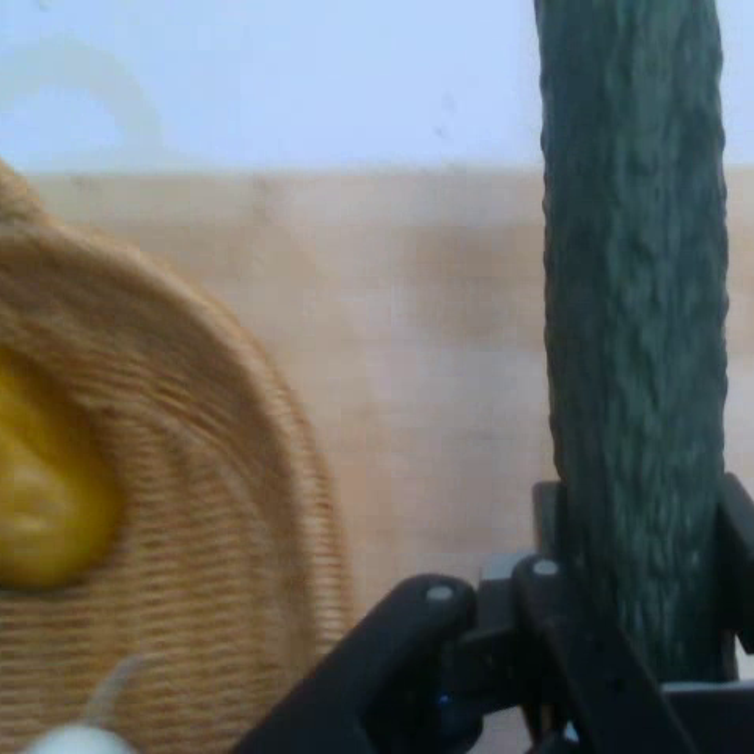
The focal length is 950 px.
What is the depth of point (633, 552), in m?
0.153
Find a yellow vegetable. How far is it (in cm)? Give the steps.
Position in the image: (25, 487)
Edge pixels: (45, 380), (45, 588)
Size in pixels = 588 - 380 = 208 px
Real size: about 7.0 cm
Distance = focal length * real size / size in pixels = 950 * 7.0 / 208 = 32.0 cm
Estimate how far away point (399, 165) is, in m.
0.366
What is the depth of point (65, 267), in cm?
30.9
